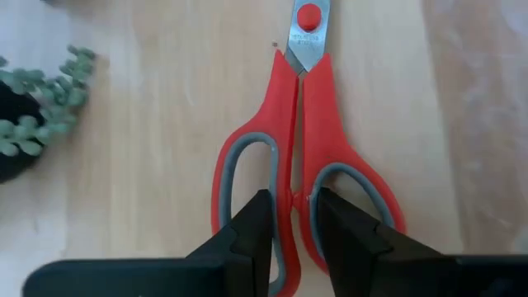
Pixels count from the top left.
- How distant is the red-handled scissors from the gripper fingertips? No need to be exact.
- 1 inch
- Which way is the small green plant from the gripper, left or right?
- left
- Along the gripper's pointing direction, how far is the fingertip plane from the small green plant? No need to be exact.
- 4 inches
